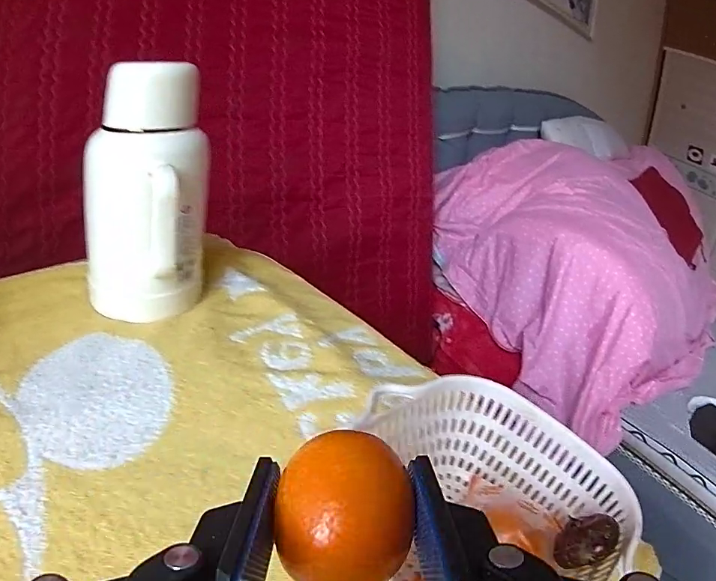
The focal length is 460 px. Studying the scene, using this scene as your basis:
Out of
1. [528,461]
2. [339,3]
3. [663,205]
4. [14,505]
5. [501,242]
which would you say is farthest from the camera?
[663,205]

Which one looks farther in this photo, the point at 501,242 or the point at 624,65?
the point at 624,65

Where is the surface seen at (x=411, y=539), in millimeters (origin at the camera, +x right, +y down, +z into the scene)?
(13, 58, 97)

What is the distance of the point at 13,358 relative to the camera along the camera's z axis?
0.321 meters

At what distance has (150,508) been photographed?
0.237 m

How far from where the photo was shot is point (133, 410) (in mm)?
304

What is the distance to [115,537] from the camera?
21.1 centimetres

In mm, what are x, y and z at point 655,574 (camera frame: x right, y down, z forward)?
(228, 201, 242)

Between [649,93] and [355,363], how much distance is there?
12.600 ft

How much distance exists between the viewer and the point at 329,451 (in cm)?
10.2

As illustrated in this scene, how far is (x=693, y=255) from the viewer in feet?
5.140

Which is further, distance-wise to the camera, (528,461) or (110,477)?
(528,461)

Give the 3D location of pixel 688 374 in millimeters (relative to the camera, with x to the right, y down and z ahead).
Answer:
(1047, 225, 1167)

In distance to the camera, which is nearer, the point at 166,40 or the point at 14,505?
the point at 14,505

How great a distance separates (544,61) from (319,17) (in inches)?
59.84

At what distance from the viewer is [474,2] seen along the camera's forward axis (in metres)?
1.614

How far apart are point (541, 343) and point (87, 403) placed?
1023 millimetres

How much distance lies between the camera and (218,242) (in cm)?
58.4

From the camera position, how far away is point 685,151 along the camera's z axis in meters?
2.871

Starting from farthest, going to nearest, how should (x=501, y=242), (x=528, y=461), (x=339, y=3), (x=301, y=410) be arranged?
(x=501, y=242) > (x=339, y=3) > (x=301, y=410) > (x=528, y=461)

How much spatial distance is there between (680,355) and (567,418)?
550 mm

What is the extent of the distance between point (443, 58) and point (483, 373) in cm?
117.2

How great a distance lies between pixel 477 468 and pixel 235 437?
0.174 m
